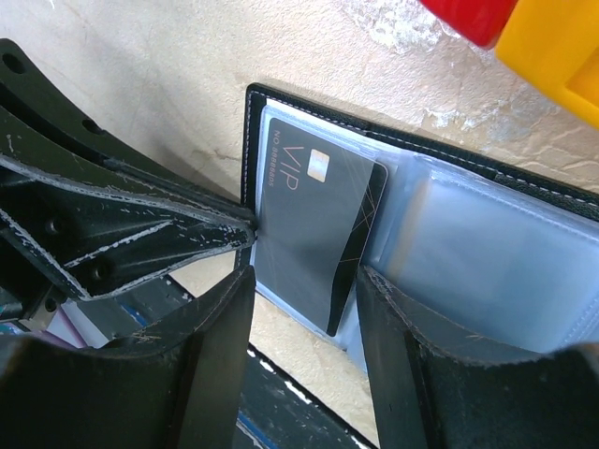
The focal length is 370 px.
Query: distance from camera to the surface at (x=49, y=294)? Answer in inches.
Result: 6.2 in
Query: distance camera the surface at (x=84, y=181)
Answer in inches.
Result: 5.3 in
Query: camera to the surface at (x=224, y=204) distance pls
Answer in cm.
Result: 16.4 cm
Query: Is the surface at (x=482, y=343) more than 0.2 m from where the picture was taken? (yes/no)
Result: no
